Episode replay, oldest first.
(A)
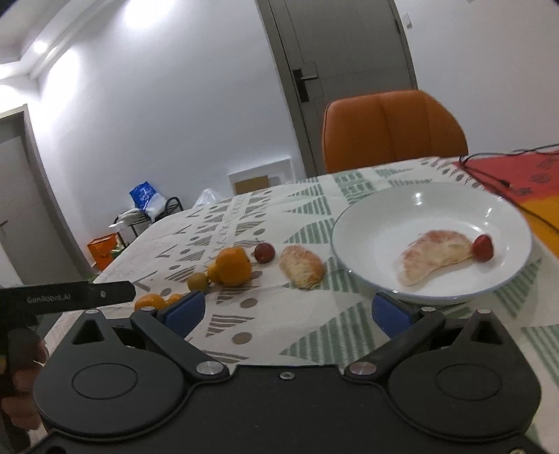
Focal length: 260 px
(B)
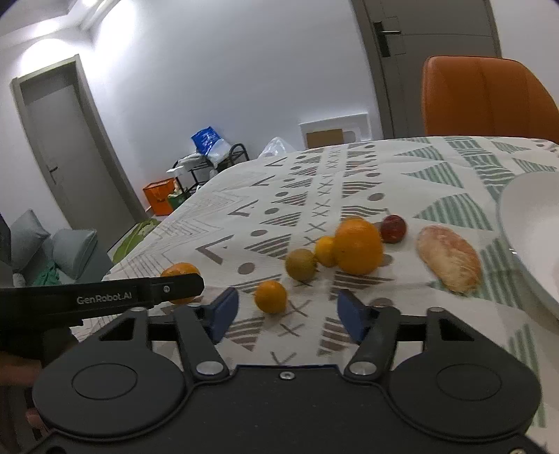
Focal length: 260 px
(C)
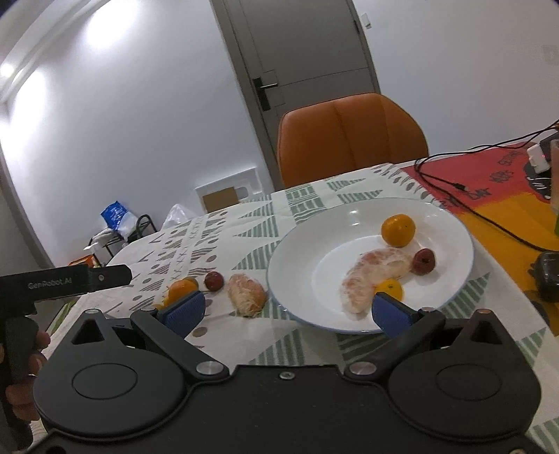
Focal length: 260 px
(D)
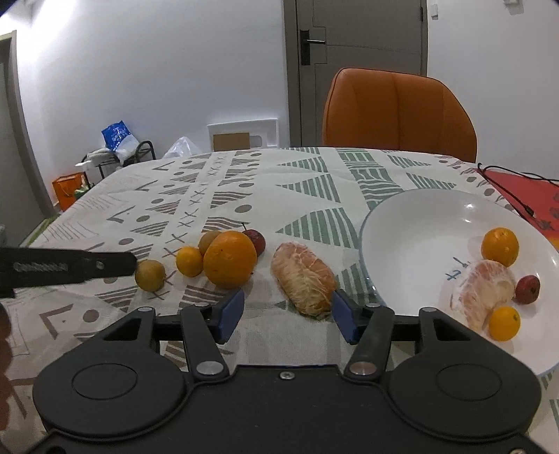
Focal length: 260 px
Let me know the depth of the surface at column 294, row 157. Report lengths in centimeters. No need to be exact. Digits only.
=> 41
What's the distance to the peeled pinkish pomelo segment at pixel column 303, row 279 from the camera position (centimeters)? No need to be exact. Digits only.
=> 18
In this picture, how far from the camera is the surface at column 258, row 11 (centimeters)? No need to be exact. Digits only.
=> 114
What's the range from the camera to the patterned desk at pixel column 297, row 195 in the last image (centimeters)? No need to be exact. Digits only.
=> 30
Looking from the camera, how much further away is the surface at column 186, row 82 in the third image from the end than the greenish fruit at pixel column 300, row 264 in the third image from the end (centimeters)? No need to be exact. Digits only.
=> 147
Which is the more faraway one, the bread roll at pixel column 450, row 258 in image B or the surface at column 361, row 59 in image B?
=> surface at column 361, row 59 in image B
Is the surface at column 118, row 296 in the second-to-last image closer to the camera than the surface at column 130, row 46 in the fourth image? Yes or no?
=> yes
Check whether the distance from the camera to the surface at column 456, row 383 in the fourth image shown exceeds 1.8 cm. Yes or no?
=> yes
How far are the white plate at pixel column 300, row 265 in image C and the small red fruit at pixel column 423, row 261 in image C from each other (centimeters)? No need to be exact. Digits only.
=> 13
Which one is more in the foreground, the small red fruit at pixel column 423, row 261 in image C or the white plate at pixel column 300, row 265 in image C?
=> small red fruit
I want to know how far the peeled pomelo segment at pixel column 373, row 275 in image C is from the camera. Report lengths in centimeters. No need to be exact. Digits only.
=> 23
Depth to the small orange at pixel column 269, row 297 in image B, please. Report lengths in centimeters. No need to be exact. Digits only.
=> 19
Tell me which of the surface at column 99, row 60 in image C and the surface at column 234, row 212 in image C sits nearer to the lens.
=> surface at column 234, row 212 in image C
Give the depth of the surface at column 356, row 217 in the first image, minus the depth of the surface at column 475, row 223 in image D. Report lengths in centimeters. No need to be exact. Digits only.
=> 7
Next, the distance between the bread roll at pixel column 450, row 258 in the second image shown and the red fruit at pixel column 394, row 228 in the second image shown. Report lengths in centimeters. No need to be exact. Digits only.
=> 6
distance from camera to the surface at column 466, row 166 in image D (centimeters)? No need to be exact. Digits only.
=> 35
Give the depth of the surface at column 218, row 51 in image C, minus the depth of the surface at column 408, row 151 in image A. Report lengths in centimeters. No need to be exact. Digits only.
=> 62
